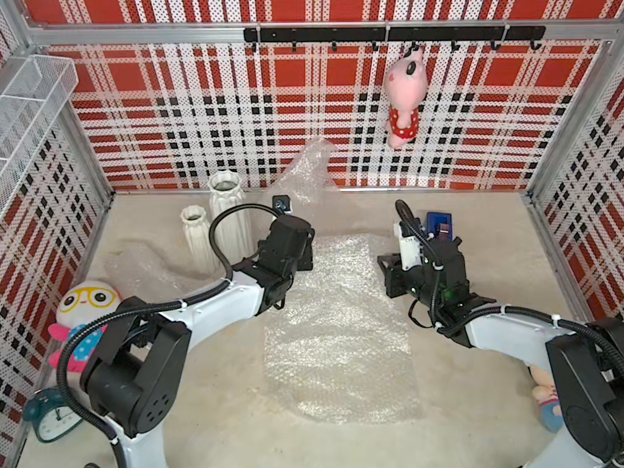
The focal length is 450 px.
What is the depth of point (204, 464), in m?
0.817
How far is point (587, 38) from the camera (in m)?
0.947
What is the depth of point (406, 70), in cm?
91.6
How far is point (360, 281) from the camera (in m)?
0.978
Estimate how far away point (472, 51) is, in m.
0.975
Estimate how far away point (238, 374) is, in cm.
91.5
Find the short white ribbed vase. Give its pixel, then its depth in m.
(195, 217), 0.960 m
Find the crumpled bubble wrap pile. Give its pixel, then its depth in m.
(311, 187), 1.193 m
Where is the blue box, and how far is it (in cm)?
(442, 225), 107.2 cm
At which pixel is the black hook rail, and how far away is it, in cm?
(380, 36), 89.3 cm
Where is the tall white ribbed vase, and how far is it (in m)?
(225, 185), 0.970 m
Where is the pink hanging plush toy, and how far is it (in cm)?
(405, 80), 91.7 cm
